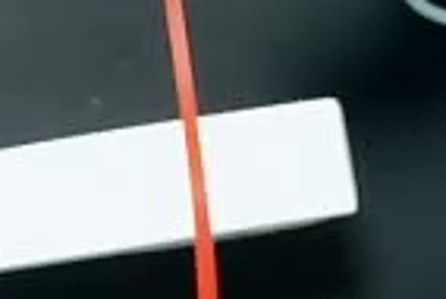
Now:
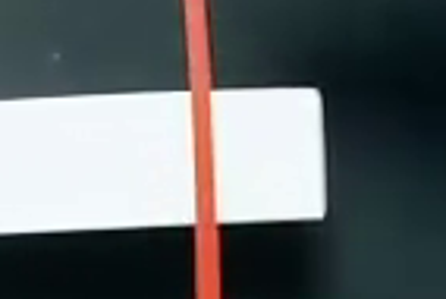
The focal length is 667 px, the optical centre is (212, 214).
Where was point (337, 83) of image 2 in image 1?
[354, 91]
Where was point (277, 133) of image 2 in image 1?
[303, 143]
